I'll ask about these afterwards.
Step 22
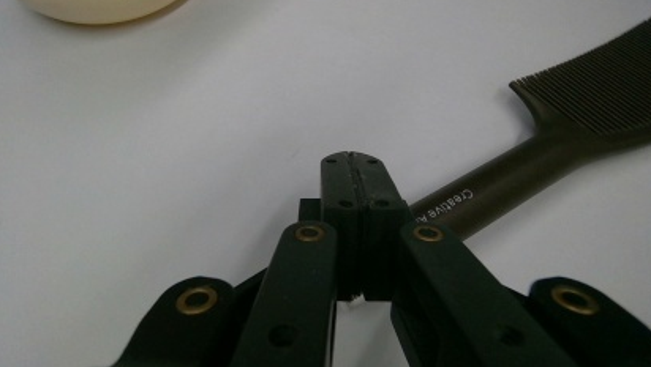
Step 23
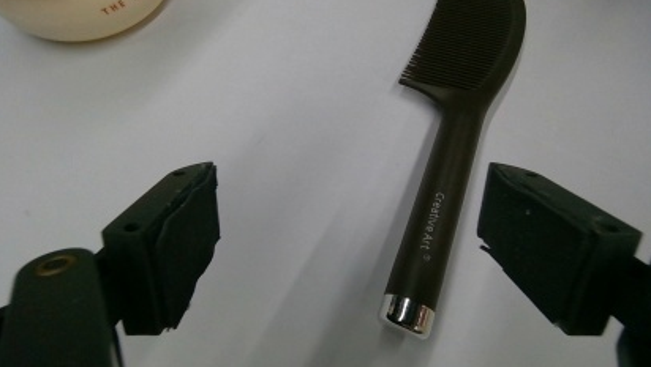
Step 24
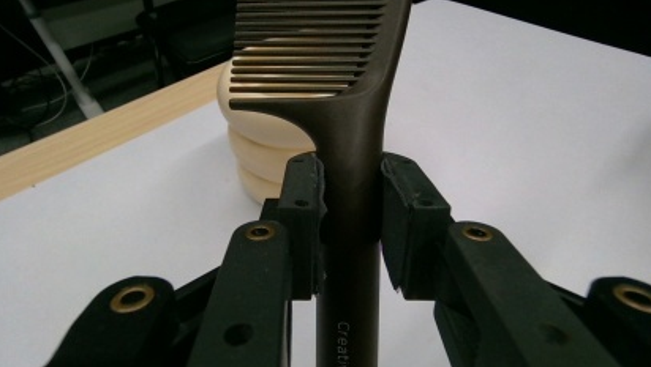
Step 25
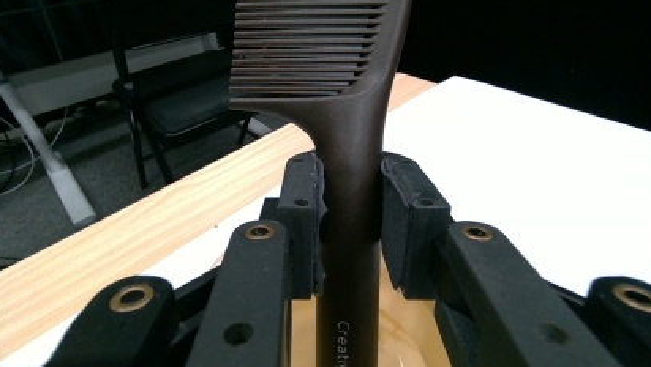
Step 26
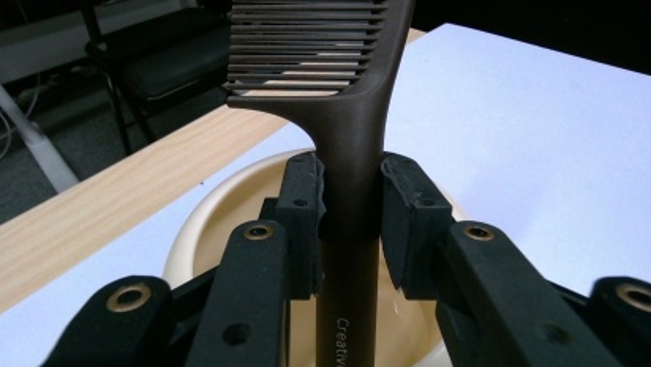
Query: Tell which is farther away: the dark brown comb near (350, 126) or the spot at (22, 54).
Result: the spot at (22, 54)
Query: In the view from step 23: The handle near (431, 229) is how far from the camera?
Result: 13.3 cm
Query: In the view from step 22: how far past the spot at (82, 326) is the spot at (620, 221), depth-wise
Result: 2.2 cm
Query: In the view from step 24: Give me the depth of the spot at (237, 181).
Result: 28.2 cm
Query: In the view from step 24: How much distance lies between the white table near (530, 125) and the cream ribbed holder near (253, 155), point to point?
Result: 27.1 cm
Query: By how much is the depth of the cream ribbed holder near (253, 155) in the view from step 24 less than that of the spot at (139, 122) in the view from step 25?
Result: 67.3 cm
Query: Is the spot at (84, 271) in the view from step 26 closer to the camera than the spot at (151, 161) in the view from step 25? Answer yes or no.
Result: yes
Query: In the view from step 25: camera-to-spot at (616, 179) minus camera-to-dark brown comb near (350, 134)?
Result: 21.3 cm
